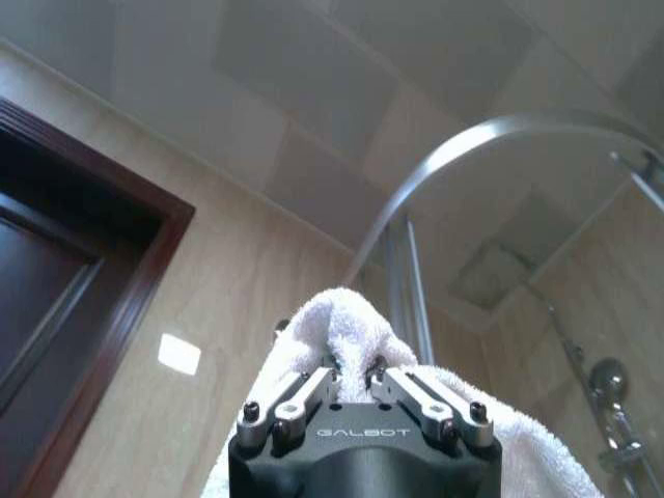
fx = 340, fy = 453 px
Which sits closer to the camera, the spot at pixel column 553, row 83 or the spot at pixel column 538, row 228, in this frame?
The spot at pixel column 553, row 83

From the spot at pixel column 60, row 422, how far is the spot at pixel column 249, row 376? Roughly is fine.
17 inches

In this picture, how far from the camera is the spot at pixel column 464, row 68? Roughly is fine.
45 inches

